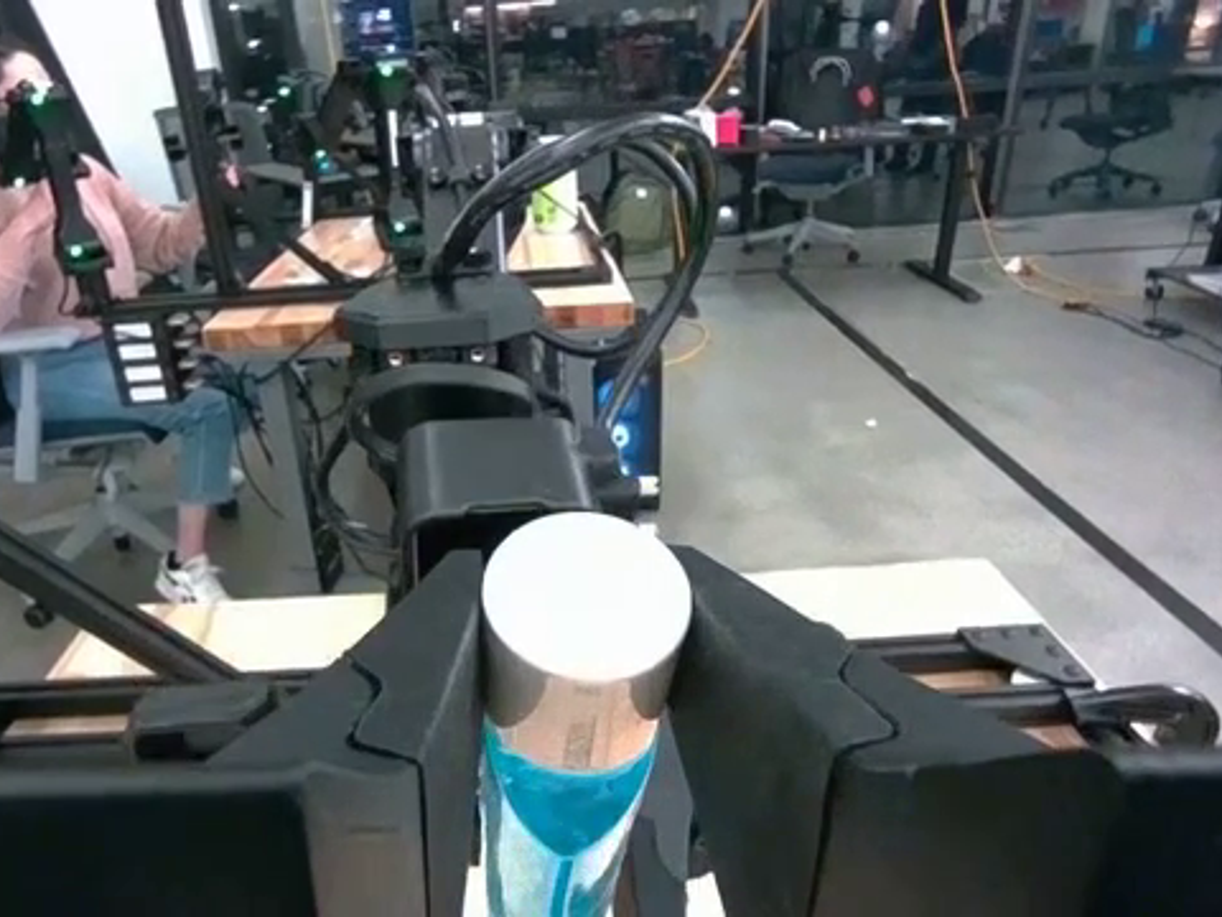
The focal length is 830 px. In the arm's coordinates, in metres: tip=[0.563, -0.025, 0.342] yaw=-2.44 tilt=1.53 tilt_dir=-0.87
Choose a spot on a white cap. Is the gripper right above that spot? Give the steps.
White cap: pixel (584, 620)
Going straight down, the gripper lands at: (586, 589)
Offset right in the image ≈ -0.002 m
Offset up in the image ≈ -0.016 m
Image right, in the arm's axes = (cos(yaw), sin(yaw)) = (cos(-2.44), sin(-2.44)) = (-0.764, -0.645)
Image up, in the arm's axes = (-sin(yaw), cos(yaw)) = (0.645, -0.764)
Move = offset right × image right + offset up × image up = -0.002 × (-0.764, -0.645) + (-0.016) × (0.645, -0.764) = (-0.009, 0.014) m
Target = tip + move = (0.563, -0.025) + (-0.009, 0.014) = (0.554, -0.011) m
Distance to move = √((-0.009)² + 0.014²) = 0.017 m
Lined up (within 0.02 m)? 0.017 < 0.02, so yes
